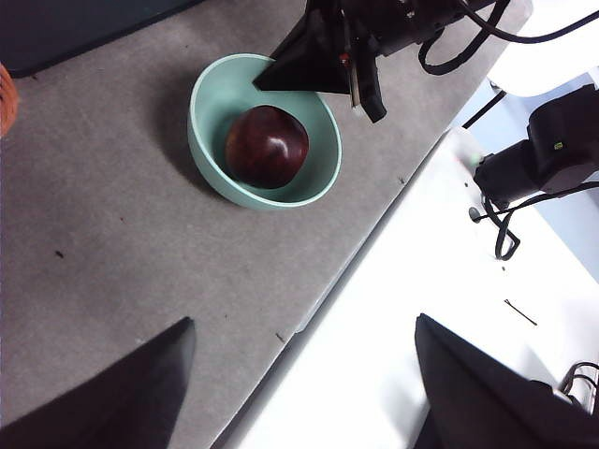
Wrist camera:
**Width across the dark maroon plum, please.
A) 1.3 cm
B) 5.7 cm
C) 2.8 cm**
B) 5.7 cm

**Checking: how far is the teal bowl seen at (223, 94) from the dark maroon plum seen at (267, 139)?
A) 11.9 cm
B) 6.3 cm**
B) 6.3 cm

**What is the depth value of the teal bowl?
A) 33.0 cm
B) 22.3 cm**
A) 33.0 cm

